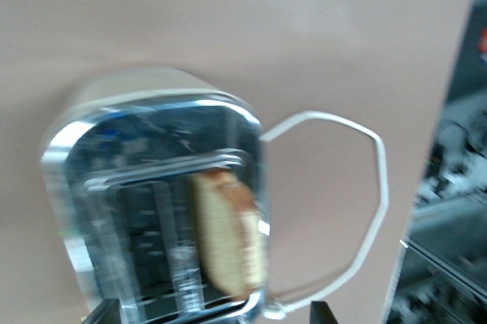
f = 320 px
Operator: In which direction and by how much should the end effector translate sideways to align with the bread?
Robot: Right by 0.4cm
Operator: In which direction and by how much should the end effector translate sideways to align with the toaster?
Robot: Left by 6.7cm
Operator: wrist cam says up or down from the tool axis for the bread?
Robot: Up
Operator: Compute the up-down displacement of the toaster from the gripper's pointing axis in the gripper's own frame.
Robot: Up by 1.2cm
